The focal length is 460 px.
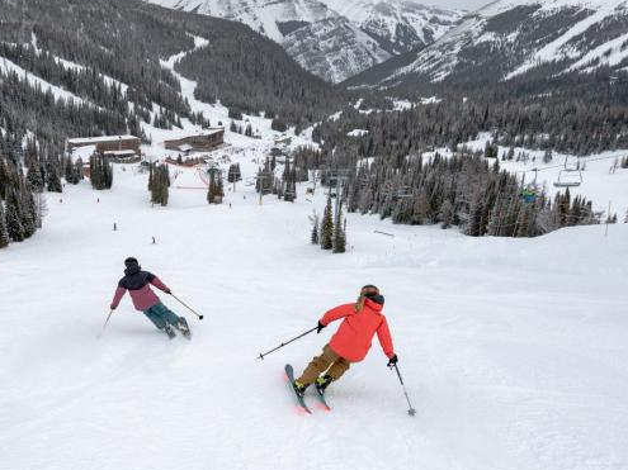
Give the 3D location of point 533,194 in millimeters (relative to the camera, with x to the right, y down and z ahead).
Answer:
(35630, -6694, 83433)

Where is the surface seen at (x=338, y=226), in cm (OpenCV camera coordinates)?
(232, -98, 5393)

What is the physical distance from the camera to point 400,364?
374 inches

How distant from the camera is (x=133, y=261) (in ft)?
29.9

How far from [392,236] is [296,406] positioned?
214 feet

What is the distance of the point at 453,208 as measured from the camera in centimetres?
8292

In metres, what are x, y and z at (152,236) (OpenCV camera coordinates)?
(-20.36, 0.18, 54.70)

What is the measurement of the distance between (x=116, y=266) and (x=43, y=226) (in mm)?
55999

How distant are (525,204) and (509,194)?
6.59 meters

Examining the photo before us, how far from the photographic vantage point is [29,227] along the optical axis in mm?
58866

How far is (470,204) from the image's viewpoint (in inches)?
3104

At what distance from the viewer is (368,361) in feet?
31.2

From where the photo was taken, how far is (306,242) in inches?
2392

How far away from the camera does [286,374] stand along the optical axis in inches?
331

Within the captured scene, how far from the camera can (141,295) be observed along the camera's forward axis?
9.24m
